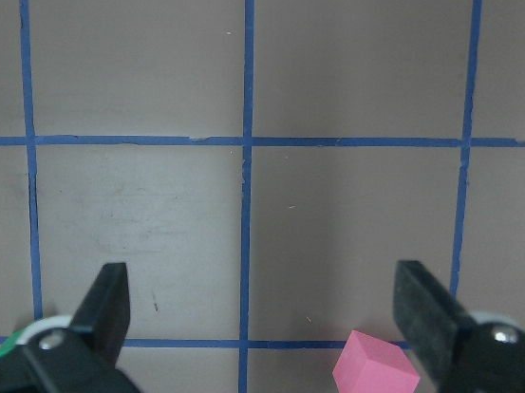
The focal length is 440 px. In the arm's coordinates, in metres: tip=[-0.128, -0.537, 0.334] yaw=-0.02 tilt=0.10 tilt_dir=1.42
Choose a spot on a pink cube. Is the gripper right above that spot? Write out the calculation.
Pink cube: pixel (371, 364)
Going straight down, the gripper lands at: (242, 167)
Gap right in the image ≈ 0.127 m
Gap up in the image ≈ -0.197 m
Image right, in the arm's axes = (cos(yaw), sin(yaw)) = (cos(-0.02), sin(-0.02)) = (1.000, -0.020)
Image up, in the arm's axes = (-sin(yaw), cos(yaw)) = (0.020, 1.000)
Move = gap right × image right + gap up × image up = 0.127 × (1.000, -0.020) + (-0.197) × (0.020, 1.000) = (0.123, -0.200) m
Target = tip + move = (-0.128, -0.537) + (0.123, -0.200) = (-0.005, -0.737) m
Distance to move = √(0.123² + (-0.200)²) = 0.235 m
Lined up (within 0.02 m)? 0.235 ≥ 0.02, so no
